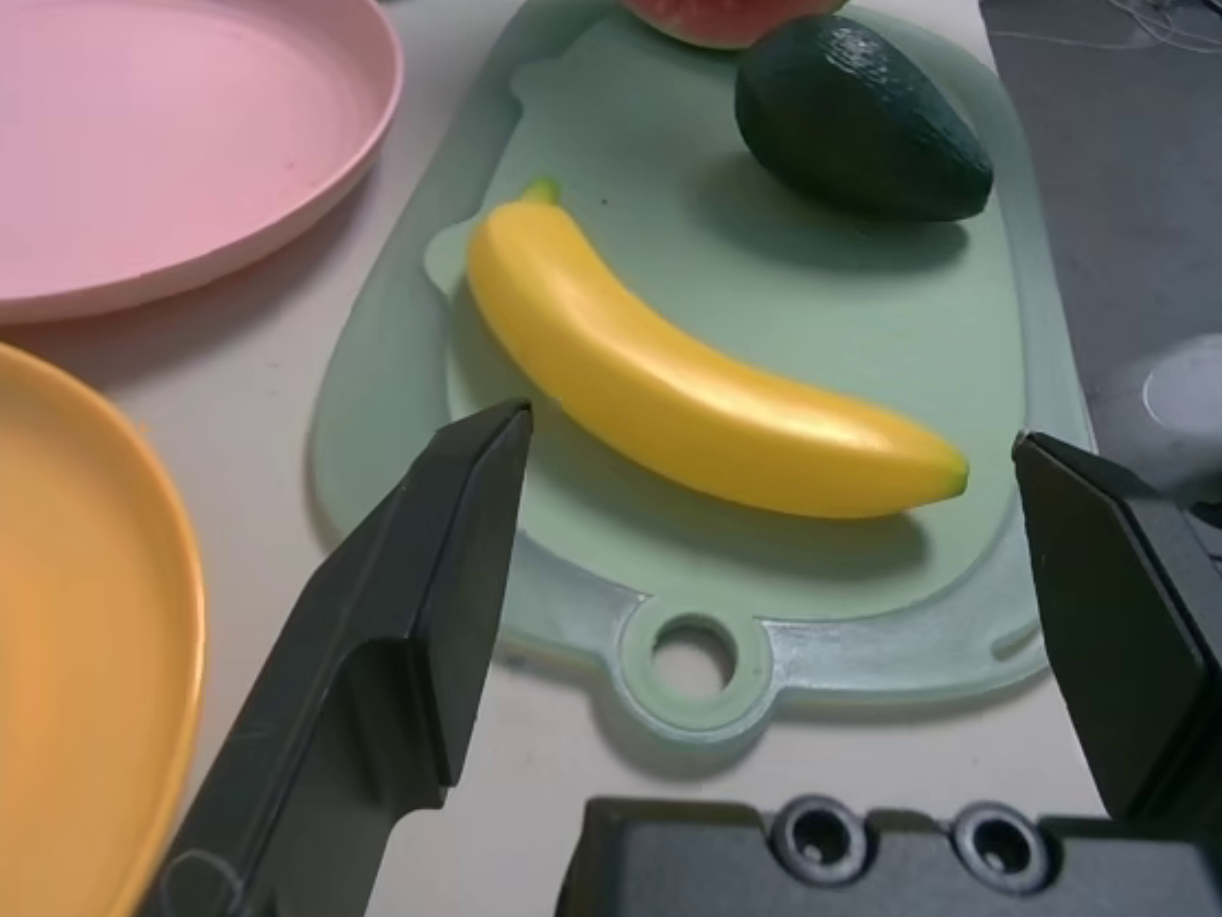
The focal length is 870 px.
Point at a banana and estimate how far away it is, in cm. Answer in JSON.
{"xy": [749, 435], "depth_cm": 21.3}
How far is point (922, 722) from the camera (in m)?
0.199
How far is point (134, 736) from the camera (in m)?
0.162
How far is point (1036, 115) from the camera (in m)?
1.575
